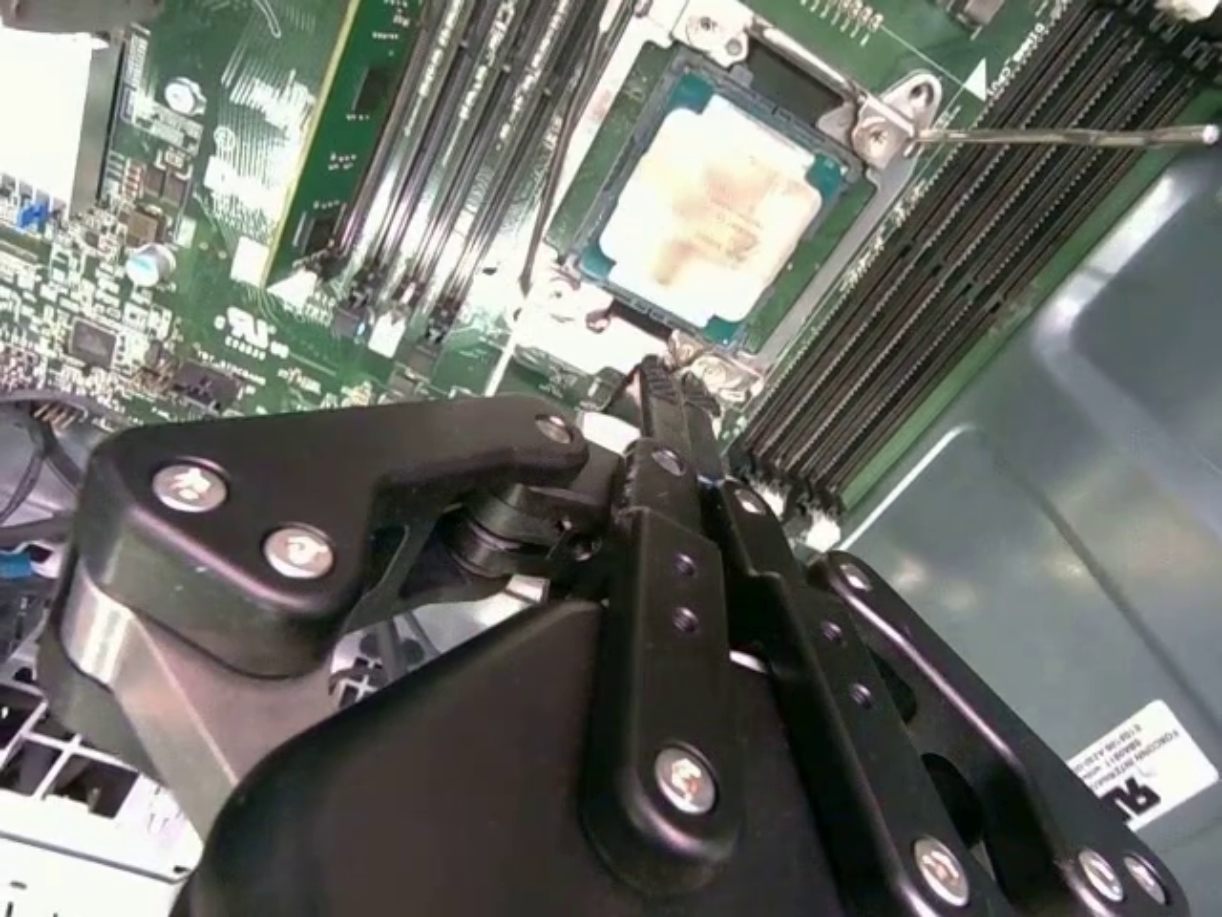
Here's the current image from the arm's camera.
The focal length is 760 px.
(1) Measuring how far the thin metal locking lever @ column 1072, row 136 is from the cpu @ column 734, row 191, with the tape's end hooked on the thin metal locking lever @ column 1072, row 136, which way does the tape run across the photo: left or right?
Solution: left
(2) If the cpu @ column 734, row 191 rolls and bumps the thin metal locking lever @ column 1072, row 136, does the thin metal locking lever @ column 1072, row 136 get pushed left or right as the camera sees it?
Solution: right
